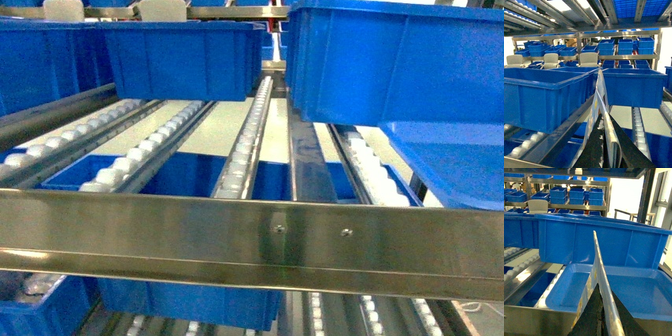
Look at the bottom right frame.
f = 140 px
How much further away from here is the spot at pixel [581, 262] than the shallow blue tray located at [643, 291]? Answer in centimetres. Round it. Number only.
10
Is the spot at pixel [662, 237] nearer the camera than the spot at pixel [618, 314], or is it the reverse?
spot at pixel [618, 314]
40 centimetres — is the spot at pixel [643, 258] closer than that to the camera? (Y/N)
N.
Could you work out the distance between the spot at pixel [528, 287] and the shallow blue tray located at [643, 291]? Answer in centimetres. Round it. Number only.
33
Find the depth of the spot at pixel [528, 287]. Answer in centimetres. Round it. Number only.
40
